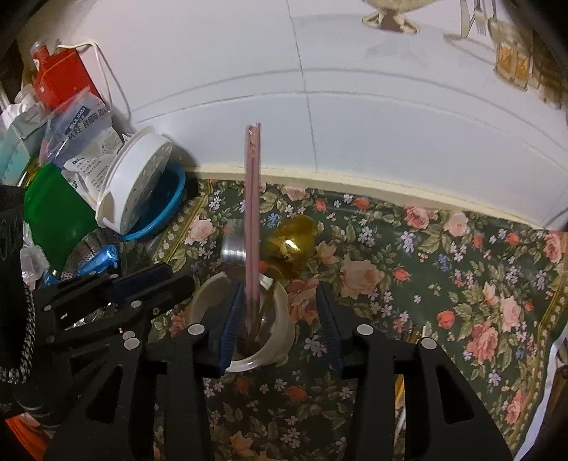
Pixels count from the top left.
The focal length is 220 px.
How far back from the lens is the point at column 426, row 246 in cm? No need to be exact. About 25 centimeters from the camera.
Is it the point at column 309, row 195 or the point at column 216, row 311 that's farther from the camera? The farther one is the point at column 309, row 195.
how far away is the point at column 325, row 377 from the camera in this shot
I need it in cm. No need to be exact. I'd estimate 20 centimeters.
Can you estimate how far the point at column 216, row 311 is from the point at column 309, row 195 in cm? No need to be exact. Around 27 centimeters.
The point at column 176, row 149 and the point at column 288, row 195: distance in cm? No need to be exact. Straight line: 24 centimeters.
